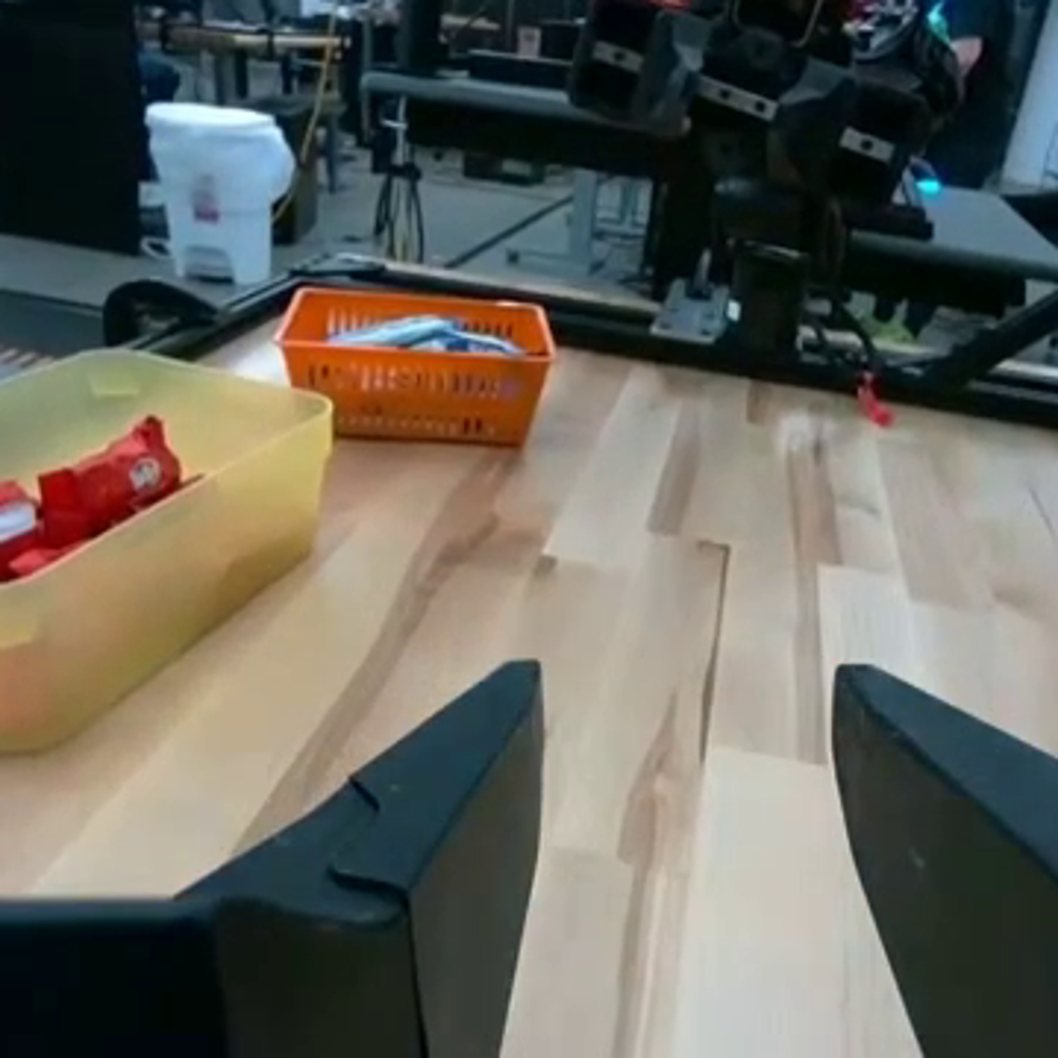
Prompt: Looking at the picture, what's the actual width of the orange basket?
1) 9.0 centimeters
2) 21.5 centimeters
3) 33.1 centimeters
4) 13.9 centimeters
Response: 4)

